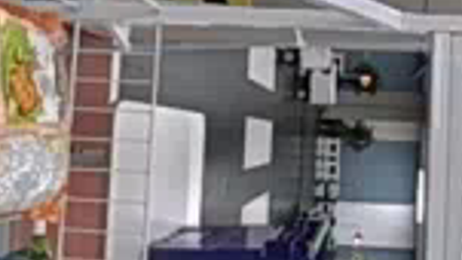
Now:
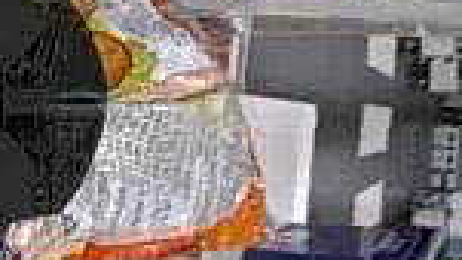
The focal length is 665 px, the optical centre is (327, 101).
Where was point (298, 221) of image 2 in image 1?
[192, 224]
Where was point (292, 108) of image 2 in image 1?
[182, 117]
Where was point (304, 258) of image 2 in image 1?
[201, 253]
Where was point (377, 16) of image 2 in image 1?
[266, 23]
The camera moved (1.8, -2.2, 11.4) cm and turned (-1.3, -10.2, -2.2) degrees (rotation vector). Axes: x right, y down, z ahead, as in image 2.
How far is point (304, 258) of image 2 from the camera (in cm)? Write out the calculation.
In image 1: (201, 253)
Lens distortion: small
Without the rotation = (201, 253) rotated by (1.3, 10.2, 2.2) degrees = (316, 232)
Parallax in y = 232 - 258 = -26 px
Pixels from centre = 232 - 101 = 131 px
Depth = (focal length × move down - pixels from centre × move ahead) / parallax = (665 × (-2.2) - 131 × 11.4) / (-26) = (-1463 - 1493.4) / (-26) = -2956.4 / (-26) = 113.7 cm
